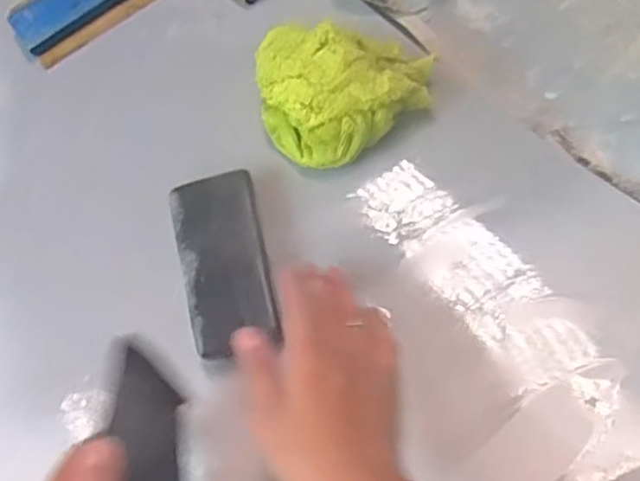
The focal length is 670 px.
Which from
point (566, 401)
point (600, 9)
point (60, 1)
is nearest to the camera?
point (566, 401)

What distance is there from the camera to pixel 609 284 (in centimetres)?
44.8

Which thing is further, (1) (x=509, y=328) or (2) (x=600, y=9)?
(2) (x=600, y=9)

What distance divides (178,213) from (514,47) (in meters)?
0.311

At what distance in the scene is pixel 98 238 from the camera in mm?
928

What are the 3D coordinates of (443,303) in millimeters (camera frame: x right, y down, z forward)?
(87, 44, 474)

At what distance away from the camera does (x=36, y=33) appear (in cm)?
64.5

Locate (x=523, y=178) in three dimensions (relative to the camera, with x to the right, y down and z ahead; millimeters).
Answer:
(149, -45, 490)

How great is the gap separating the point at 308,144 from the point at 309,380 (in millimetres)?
206

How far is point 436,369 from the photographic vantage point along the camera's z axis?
46.0 cm

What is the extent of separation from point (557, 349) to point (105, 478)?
0.967ft

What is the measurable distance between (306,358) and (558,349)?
0.587ft

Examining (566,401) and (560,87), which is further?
(560,87)

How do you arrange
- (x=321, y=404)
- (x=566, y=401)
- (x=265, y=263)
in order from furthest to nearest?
(x=265, y=263), (x=566, y=401), (x=321, y=404)

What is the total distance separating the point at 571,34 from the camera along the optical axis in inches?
21.60

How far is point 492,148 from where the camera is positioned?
0.508m

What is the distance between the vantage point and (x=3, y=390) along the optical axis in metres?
0.963

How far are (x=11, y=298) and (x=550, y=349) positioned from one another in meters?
0.790

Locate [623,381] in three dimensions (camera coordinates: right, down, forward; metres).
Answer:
(0.195, 0.091, 0.430)

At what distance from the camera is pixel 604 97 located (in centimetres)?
52.1

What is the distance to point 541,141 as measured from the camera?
0.506 meters

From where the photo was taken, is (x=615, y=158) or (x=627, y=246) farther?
(x=615, y=158)

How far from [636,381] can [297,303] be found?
0.223 metres
